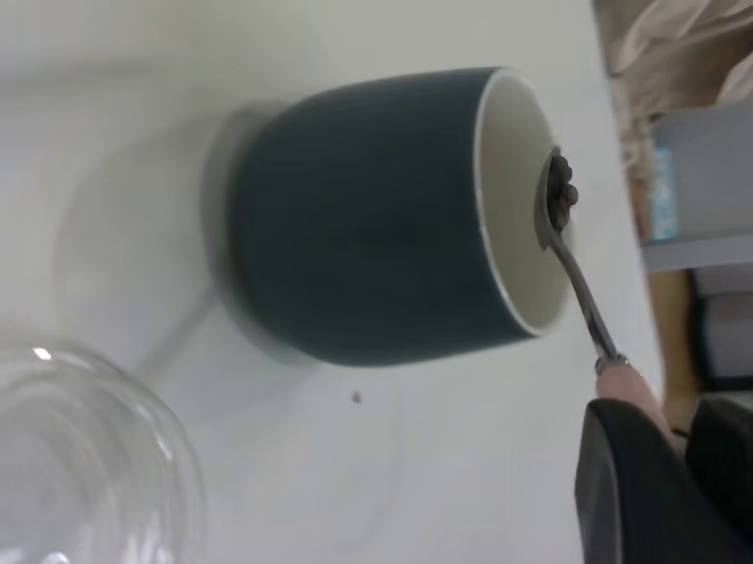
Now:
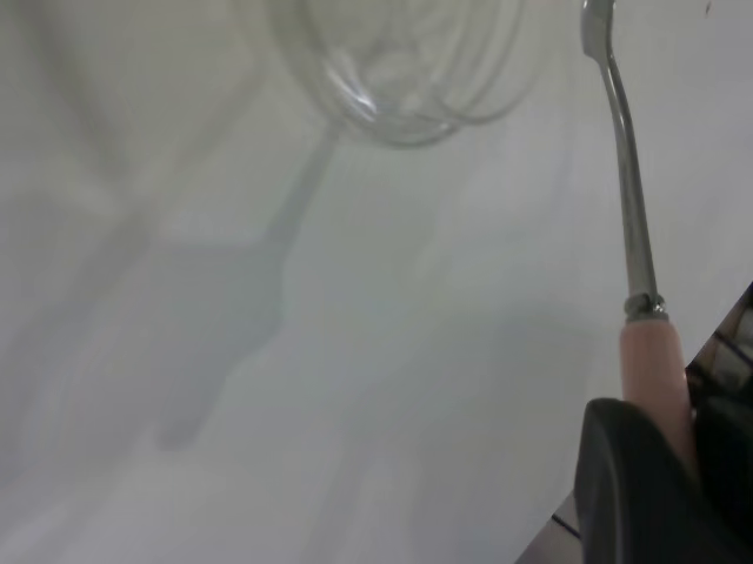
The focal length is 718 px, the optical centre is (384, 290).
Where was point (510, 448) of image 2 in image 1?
out of view
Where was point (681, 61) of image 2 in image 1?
[352, 444]
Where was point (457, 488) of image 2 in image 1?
out of view
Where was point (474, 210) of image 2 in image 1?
out of view
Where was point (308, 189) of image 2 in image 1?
out of view
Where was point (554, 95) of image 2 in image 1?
out of view
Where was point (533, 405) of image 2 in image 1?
out of view
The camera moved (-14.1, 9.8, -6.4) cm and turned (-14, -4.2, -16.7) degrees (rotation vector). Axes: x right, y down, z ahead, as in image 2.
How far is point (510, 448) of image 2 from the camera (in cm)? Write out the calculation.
Same point in image 1: out of view, so can't triangulate
Estimated depth ≈ 31.8 cm
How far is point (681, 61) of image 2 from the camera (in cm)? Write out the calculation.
Same point in image 1: (352, 444)
Lens distortion: small
With the camera's turn undone = (352, 444) rotated by (14, 4.2, 16.7) degrees = (388, 261)
Shift in x = 388 - 681 = -293 px
Pixels from centre = 388 - 384 = 4 px
Depth = (focal length * move right - pixels from centre * move ahead) / shift = (718 * (-14.1) - 4 * (-6.4)) / (-293) = (-10123.8 - (-25.6)) / (-293) = -10098.2 / (-293) = 34.5 cm
